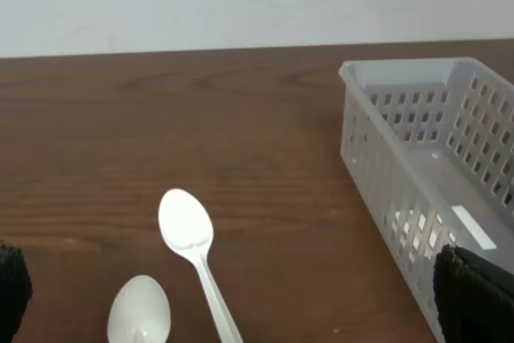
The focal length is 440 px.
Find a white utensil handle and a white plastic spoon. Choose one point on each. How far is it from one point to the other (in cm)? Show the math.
White utensil handle: at (227, 330), depth ≈ 26.0 cm
White plastic spoon: at (140, 318), depth ≈ 26.1 cm
Offset across the image ≈ 5.3 cm
Depth offset = 26.1 - 26.0 = 0.1 cm
Straight-line distance = √(offset across the image² + depth offset²) = √(5.3² + 0.1²) = 5.3 cm
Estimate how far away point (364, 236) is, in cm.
32.7
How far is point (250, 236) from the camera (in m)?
0.325
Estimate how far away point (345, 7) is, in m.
0.595
